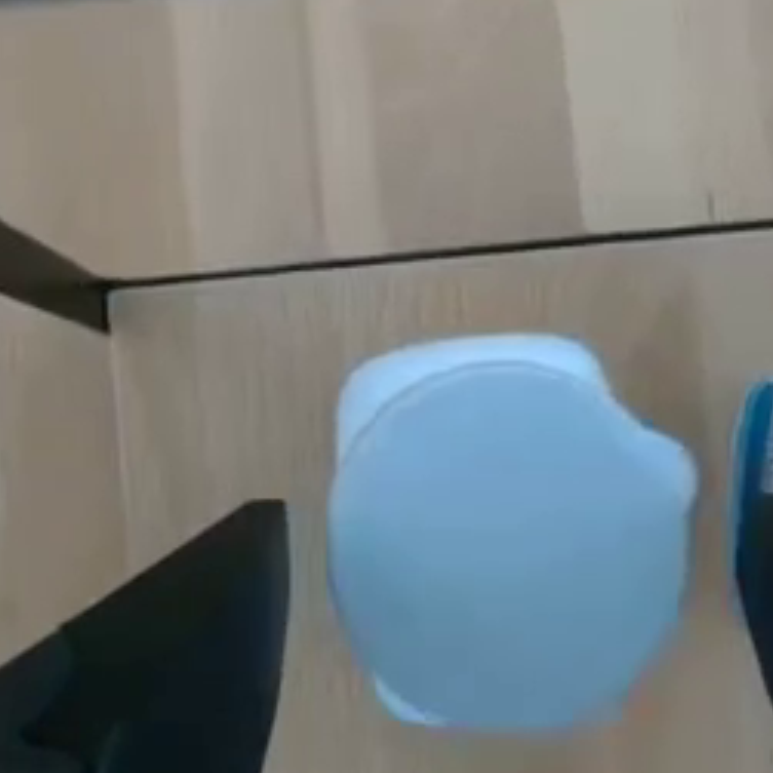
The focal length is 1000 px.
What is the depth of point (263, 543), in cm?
9.5
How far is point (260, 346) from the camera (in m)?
0.189
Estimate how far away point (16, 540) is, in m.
0.231
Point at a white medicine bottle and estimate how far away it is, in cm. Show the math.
Pixel: (503, 528)
Edges: (511, 334), (511, 731)
Size in pixels = 731 - 334 = 397 px
Physical size ≈ 4.3 cm
Distance = focal length × physical size / size in pixels = 1000 × 4.3 / 397 = 10.8 cm
